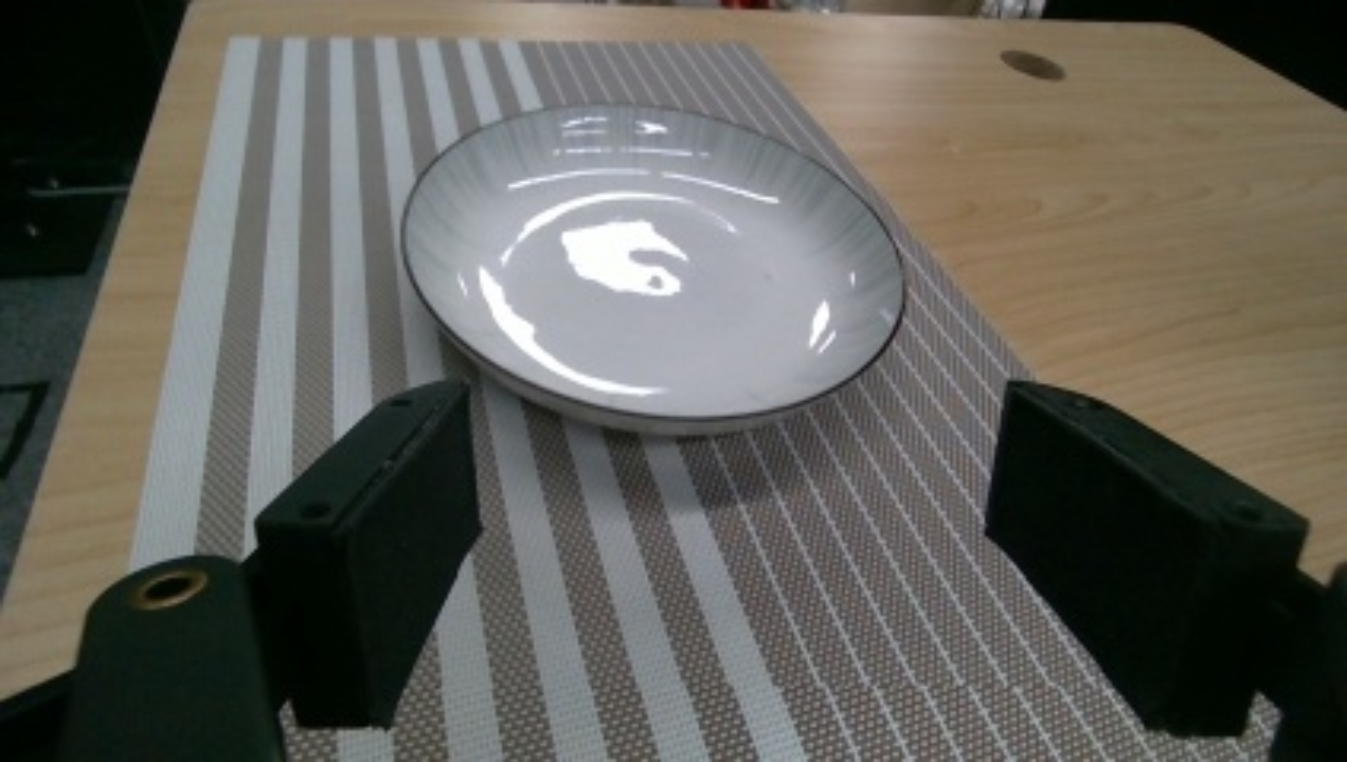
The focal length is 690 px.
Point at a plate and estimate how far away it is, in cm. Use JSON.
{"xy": [656, 268], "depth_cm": 27.6}
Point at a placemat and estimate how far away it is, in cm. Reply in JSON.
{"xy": [741, 595], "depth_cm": 19.2}
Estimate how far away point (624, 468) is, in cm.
21.5
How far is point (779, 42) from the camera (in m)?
0.462
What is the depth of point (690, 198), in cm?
30.4
